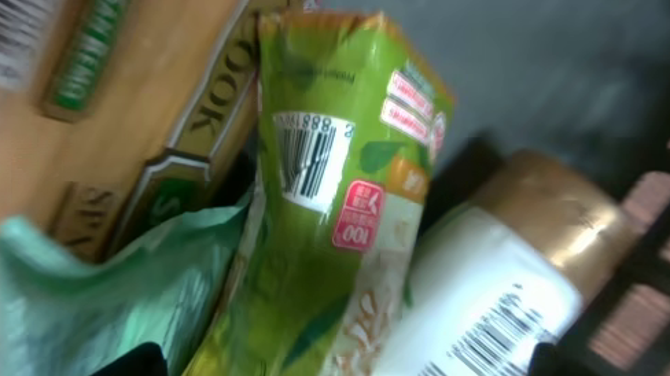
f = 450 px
If a person has spotted the gold cap at (x=543, y=199), is looking rightward in the picture the right advice for finding the teal pouch? no
Hooking the teal pouch and towing it rightward across the picture would take it which way, toward the centre or away from the centre? toward the centre
